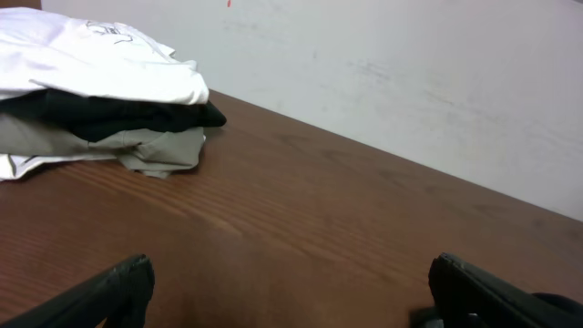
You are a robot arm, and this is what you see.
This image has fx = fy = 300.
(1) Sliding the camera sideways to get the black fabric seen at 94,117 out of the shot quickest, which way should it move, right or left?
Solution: right
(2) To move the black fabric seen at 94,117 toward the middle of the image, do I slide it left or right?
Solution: right
